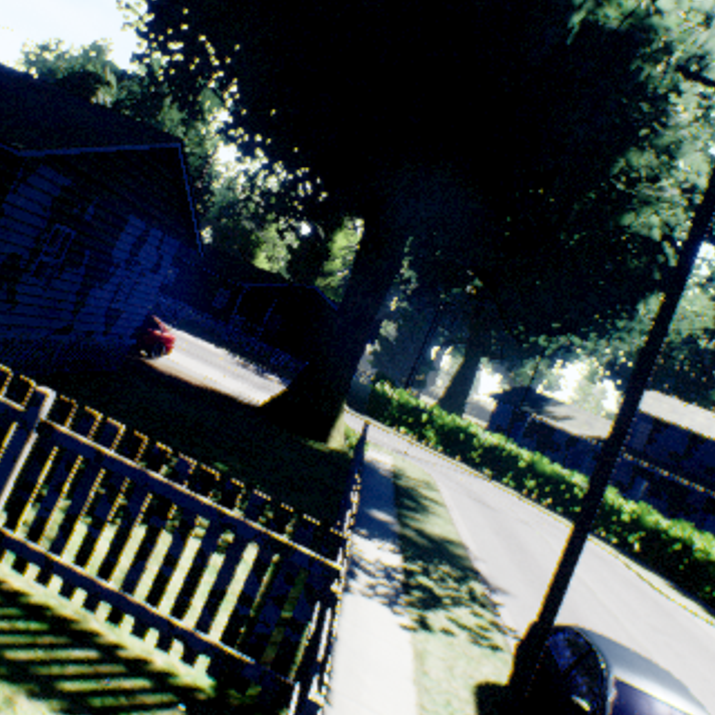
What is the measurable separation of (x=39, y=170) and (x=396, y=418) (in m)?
35.3

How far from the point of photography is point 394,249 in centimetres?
2768

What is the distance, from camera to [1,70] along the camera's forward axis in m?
16.5

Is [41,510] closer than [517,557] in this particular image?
Yes

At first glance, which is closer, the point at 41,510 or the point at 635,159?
the point at 41,510

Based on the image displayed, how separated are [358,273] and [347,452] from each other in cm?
677

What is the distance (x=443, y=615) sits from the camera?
13530 mm

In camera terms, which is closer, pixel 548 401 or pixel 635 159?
pixel 635 159

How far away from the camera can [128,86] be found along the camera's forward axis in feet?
223

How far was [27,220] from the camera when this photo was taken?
13332 millimetres

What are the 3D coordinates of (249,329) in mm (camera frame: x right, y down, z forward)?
(-9219, -2624, 60006)

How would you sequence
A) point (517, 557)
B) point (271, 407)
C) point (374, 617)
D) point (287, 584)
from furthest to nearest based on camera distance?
point (271, 407)
point (517, 557)
point (374, 617)
point (287, 584)

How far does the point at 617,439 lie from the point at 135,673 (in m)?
6.22

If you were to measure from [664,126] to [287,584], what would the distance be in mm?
17356

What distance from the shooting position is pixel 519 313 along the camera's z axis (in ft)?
99.9

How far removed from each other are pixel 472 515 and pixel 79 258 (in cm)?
1697

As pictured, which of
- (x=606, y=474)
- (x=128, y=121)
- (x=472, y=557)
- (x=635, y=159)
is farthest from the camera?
(x=635, y=159)

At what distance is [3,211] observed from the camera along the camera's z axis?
40.7ft

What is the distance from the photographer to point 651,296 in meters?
31.6

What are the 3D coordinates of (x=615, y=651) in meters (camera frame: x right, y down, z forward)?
(3.18, 3.55, 9.84)

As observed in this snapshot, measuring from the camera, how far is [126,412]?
1759 centimetres

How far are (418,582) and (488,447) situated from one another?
3057cm

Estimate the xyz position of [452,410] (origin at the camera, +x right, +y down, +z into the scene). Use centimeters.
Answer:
(995, 506, 7924)
